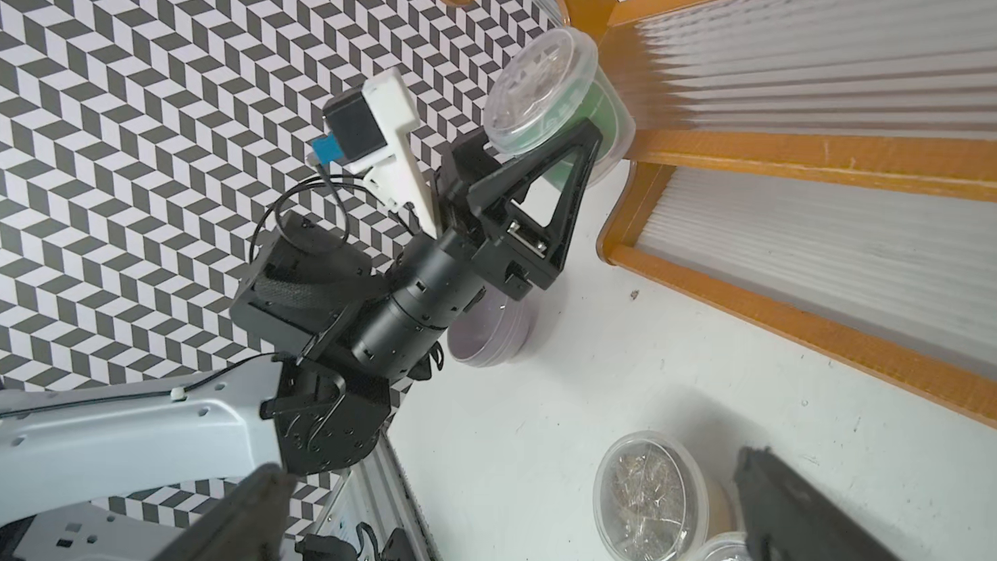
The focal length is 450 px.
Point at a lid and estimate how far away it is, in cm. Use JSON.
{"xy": [540, 88], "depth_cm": 26.6}
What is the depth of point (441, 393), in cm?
57.9
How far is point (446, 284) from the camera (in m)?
0.269
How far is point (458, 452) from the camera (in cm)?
51.0
